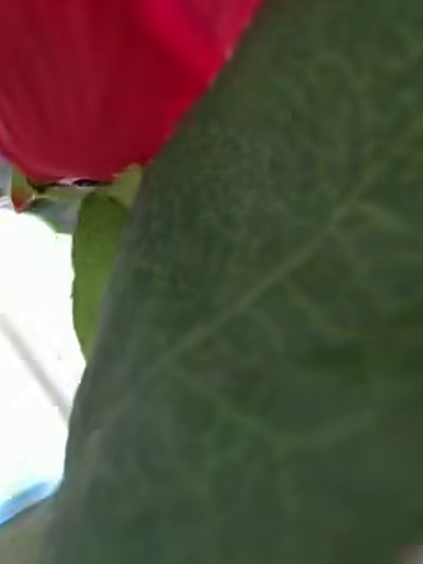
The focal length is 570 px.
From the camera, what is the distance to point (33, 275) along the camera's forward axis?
776 millimetres

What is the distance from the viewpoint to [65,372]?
724 mm

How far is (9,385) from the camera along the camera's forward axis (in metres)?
0.650

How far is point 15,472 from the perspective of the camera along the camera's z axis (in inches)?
22.07

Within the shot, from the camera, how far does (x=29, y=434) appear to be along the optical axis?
2.043 feet

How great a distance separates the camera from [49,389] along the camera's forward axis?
0.720 m
